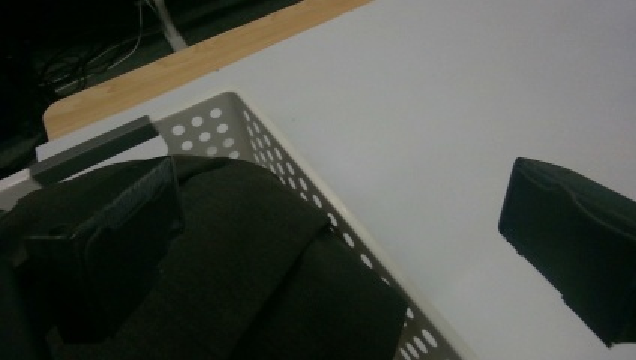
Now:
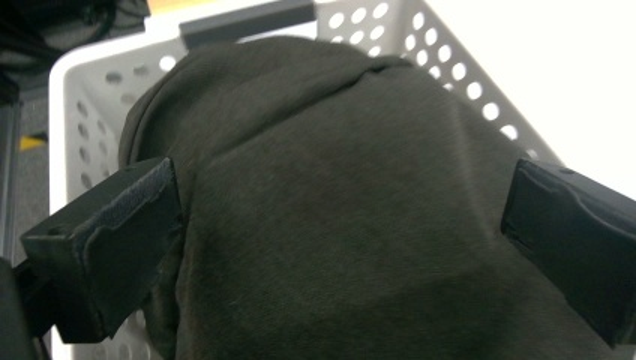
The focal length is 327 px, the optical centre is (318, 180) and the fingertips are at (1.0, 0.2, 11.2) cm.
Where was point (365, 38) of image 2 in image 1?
[213, 135]
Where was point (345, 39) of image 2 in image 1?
[195, 141]
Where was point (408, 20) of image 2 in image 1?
[242, 115]
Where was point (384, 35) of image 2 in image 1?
[230, 128]
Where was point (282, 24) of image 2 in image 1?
[133, 143]
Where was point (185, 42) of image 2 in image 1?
[35, 180]
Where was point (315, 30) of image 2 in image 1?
[163, 141]
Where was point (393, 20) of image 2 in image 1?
[232, 116]
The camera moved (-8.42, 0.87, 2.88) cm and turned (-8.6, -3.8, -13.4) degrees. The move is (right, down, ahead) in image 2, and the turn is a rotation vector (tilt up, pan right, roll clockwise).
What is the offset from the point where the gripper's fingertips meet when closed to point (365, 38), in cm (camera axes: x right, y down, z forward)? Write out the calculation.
In image 1: (213, 135)
Lens distortion: small
Corrected for the turn = (213, 135) rotated by (8.6, 3.8, 13.4) degrees = (252, 64)
Parallax in x = 252 − 365 = -113 px
Pixels from centre = 252 − 318 = -66 px
Depth = (focal length × move right − pixels from centre × move ahead) / parallax = (327 × (-8.42) − (-66) × 2.88) / (-113) = (-2753.34 − (-190.08)) / (-113) = -2563.26 / (-113) = 22.7 cm
Right of the camera = (x − centre x) × depth / focal length = (365 − 318) × 22.7 / 327 = 3.3 cm
Down from the camera = (y − centre y) × depth / focal length = (38 − 180) × 22.7 / 327 = -9.9 cm
Offset = (right, down, depth) − fingertips = (3.3, -9.9, 22.7) − (1.0, 0.2, 11.2) = (2.3, -10.1, 11.5) cm
Would closing now pinch that exact spot? no
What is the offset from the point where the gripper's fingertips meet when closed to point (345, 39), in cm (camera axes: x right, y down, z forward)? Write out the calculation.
In image 1: (195, 141)
Lens distortion: small
Corrected for the turn = (195, 141) rotated by (8.6, 3.8, 13.4) degrees = (233, 66)
Parallax in x = 233 − 345 = -112 px
Pixels from centre = 233 − 318 = -85 px
Depth = (focal length × move right − pixels from centre × move ahead) / parallax = (327 × (-8.42) − (-85) × 2.88) / (-112) = (-2753.34 − (-244.8)) / (-112) = -2508.54 / (-112) = 22.4 cm
Right of the camera = (x − centre x) × depth / focal length = (345 − 318) × 22.4 / 327 = 1.8 cm
Down from the camera = (y − centre y) × depth / focal length = (39 − 180) × 22.4 / 327 = -9.7 cm
Offset = (right, down, depth) − fingertips = (1.8, -9.7, 22.4) − (1.0, 0.2, 11.2) = (0.8, -9.9, 11.2) cm
Would closing now pinch that exact spot? no
